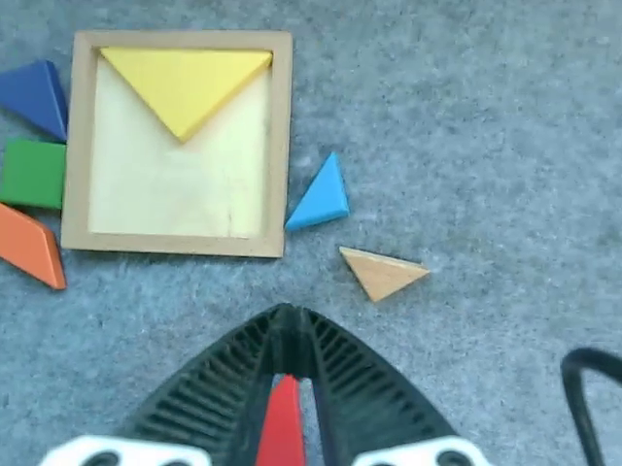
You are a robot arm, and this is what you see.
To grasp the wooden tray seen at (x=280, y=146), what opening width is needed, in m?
I'd say 0.119 m.

